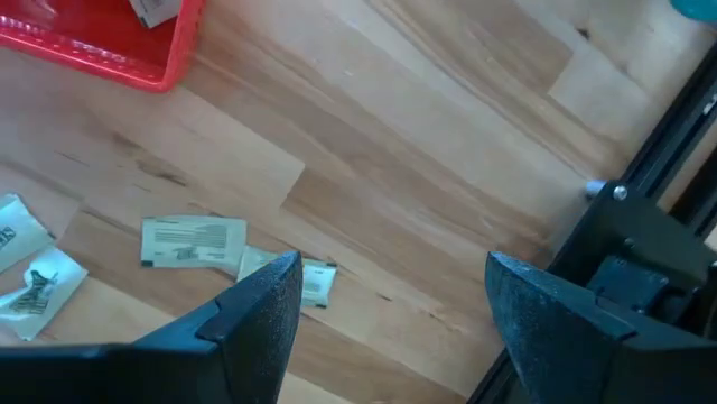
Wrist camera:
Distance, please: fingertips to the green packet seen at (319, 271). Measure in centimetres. 15.1
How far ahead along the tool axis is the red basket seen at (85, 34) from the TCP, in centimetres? 12.9
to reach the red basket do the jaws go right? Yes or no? No
